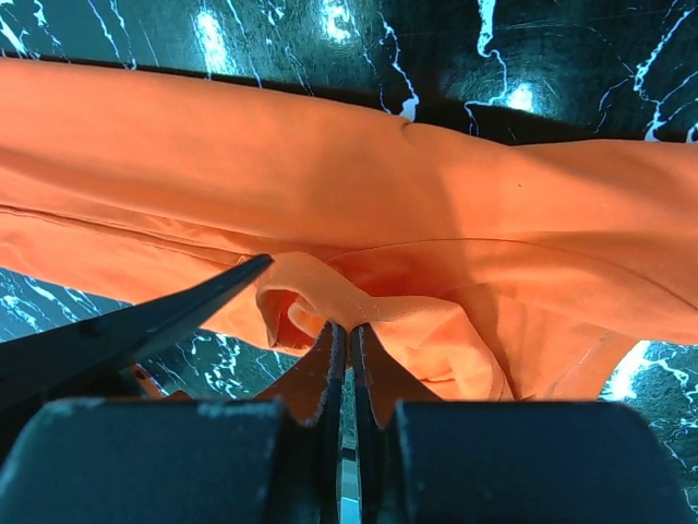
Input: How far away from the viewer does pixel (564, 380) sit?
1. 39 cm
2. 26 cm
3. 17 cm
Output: 2.
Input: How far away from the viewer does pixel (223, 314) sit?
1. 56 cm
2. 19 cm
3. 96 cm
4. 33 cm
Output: 4.
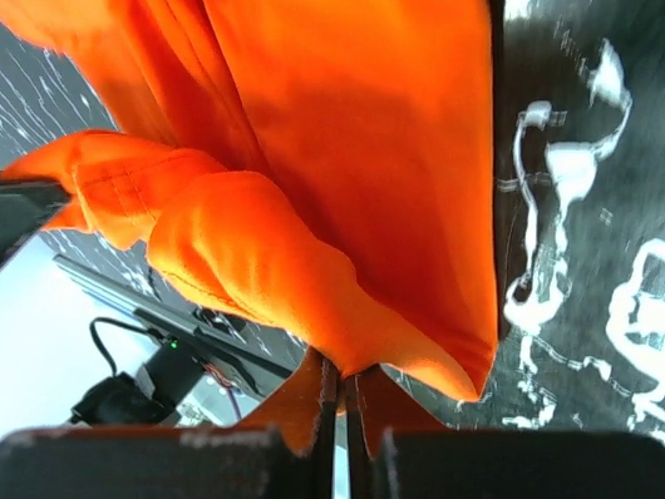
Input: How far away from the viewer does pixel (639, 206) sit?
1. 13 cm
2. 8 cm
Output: 1.
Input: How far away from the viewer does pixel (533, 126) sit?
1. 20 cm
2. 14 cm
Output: 2.
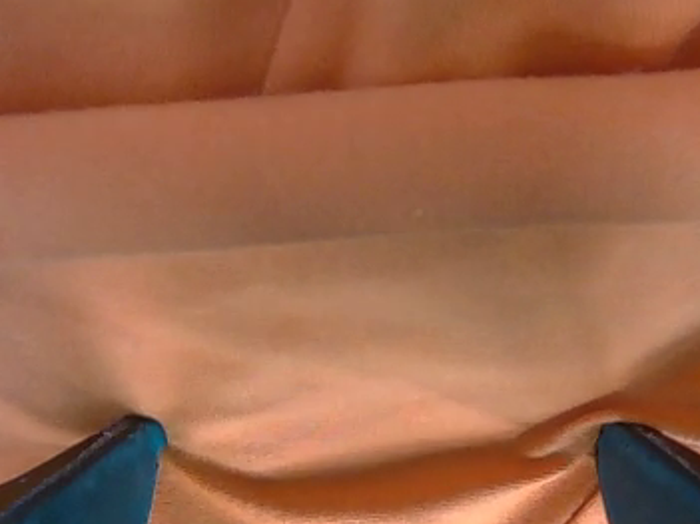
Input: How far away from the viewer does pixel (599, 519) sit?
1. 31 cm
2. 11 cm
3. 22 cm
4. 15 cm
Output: 4.
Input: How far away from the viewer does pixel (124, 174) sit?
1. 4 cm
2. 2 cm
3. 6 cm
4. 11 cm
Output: 4.
